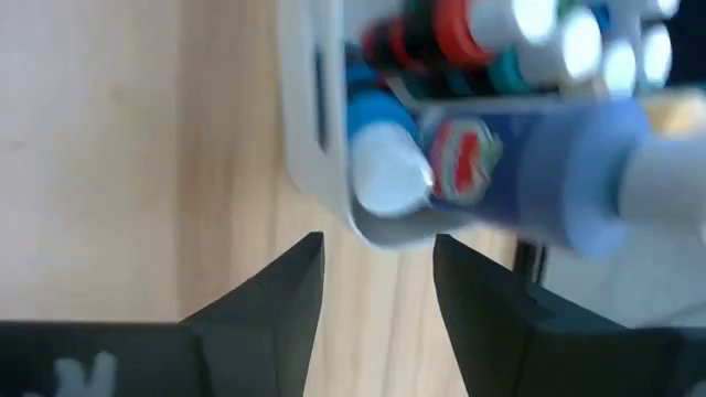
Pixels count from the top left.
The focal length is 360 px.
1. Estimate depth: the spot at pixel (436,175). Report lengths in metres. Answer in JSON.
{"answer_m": 0.129}
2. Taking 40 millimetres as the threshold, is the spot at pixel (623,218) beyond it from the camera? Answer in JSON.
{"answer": true}
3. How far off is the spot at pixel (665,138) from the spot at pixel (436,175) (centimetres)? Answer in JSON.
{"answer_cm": 6.3}
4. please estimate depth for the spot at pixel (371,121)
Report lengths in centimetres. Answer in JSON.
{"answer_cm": 13.0}
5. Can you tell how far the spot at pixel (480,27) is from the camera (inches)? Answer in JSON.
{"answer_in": 5.2}
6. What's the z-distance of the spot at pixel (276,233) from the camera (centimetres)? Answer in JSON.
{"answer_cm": 20.6}
